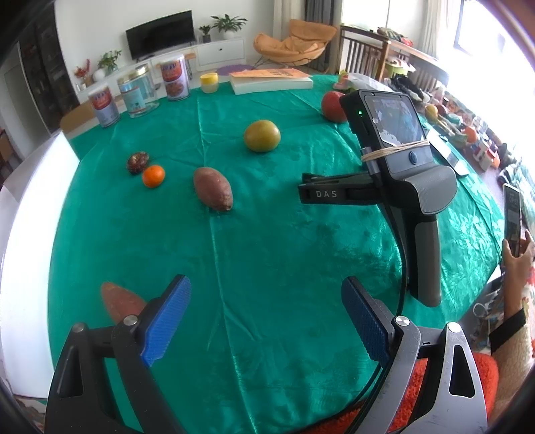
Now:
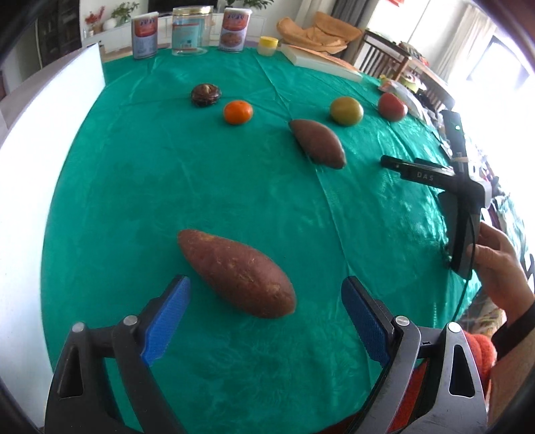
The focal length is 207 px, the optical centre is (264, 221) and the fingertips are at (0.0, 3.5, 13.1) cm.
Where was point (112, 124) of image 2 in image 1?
[81, 201]
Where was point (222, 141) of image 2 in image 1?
[141, 205]
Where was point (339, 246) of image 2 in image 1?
[217, 289]
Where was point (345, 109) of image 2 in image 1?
[253, 136]
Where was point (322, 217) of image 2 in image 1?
[205, 262]
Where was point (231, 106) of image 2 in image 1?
[146, 173]
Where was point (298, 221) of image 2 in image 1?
[183, 268]
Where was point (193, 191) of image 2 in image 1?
[119, 251]
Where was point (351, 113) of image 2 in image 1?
[262, 138]
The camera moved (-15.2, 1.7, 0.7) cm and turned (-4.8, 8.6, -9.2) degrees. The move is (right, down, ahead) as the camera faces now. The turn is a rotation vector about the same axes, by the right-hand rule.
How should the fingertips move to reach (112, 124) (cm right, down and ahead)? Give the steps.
In image 1: (81, 201)
Lens distortion: too large to triangulate
Depth by eye ≈ 19.5 cm
Right of the camera ≈ -20.1 cm
Down from the camera ≈ -12.7 cm
Offset = (right, down, depth) - fingertips = (-20.1, -12.7, 19.5) - (0.0, 3.5, 13.1) = (-20.1, -16.2, 6.4) cm
Between the fingers? no
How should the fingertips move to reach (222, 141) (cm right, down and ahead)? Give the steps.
In image 1: (141, 205)
Lens distortion: too large to triangulate
Depth by eye ≈ 21.2 cm
Right of the camera ≈ -4.7 cm
Down from the camera ≈ -8.8 cm
Offset = (right, down, depth) - fingertips = (-4.7, -8.8, 21.2) - (0.0, 3.5, 13.1) = (-4.7, -12.3, 8.1) cm
Between the fingers? no
